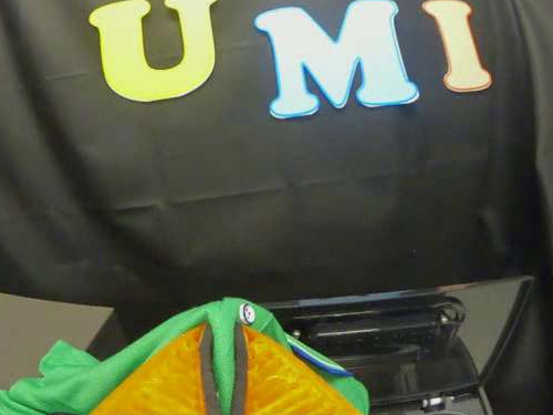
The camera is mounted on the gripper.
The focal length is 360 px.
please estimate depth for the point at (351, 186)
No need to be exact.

Around 881 mm

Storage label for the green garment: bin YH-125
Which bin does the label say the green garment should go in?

The label says it should go in bin YH-125.

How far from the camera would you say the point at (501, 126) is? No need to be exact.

Around 873 mm

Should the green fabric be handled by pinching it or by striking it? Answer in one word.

Pinching

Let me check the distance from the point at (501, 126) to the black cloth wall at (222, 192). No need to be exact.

Around 813 mm

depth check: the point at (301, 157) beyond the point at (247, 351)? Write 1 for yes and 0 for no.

1

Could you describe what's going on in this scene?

A black cloth hangs across the background with large colorful cutout letters on it. Below, orange gripper fingers are at the bottom edge with a green piece of fabric, which looks like a garment, bunched around them. Behind the fabric is a glossy dark object that appears to have an open lid.

